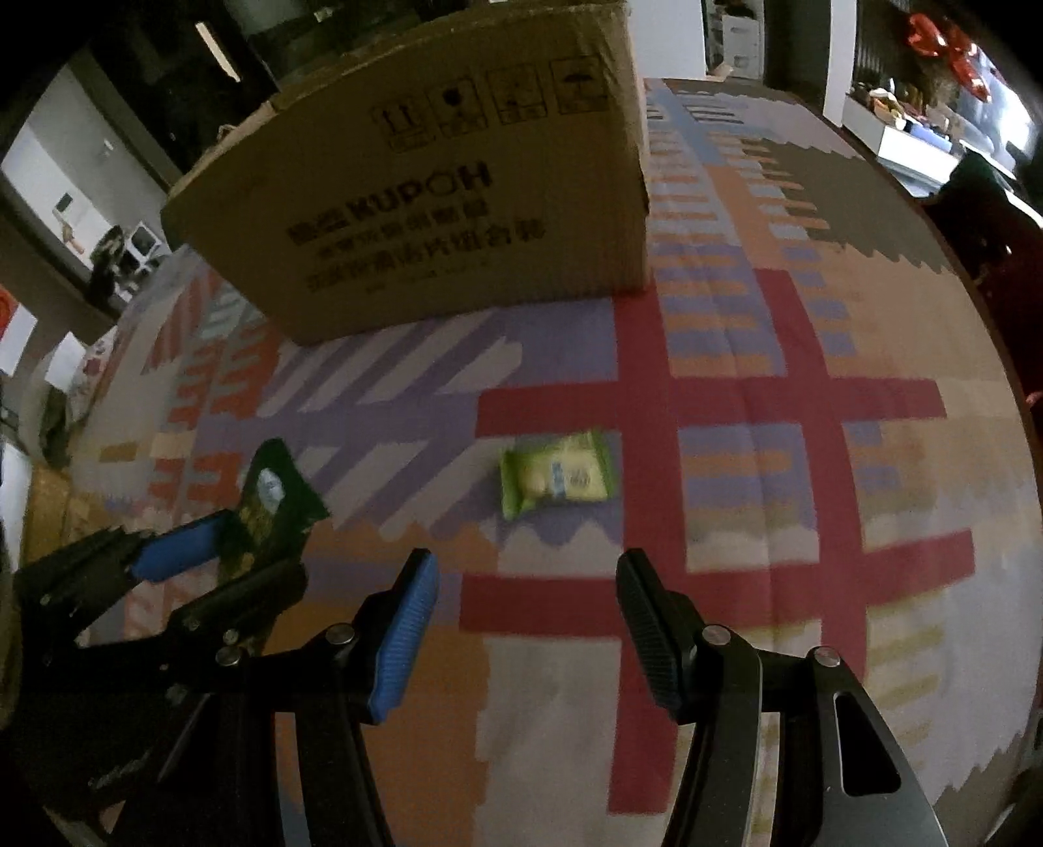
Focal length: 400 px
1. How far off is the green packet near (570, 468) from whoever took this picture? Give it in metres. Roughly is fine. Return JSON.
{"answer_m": 0.16}
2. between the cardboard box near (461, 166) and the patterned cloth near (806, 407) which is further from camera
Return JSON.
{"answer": "patterned cloth"}
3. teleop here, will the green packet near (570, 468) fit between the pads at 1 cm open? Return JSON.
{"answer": false}
